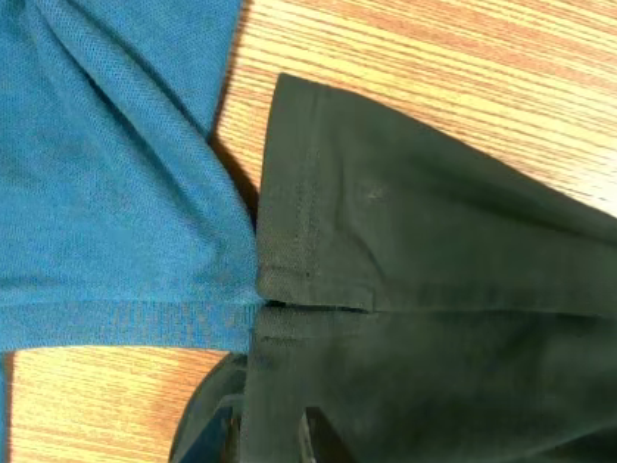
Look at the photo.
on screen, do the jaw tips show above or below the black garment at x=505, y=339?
Below.
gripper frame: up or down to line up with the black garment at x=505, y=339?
Down.
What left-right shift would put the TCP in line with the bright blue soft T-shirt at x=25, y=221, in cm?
Left by 9 cm.
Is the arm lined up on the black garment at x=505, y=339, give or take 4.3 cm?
No.
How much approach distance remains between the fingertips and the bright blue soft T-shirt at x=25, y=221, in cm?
10 cm.
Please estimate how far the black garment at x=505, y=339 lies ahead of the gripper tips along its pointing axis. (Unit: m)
0.09 m.
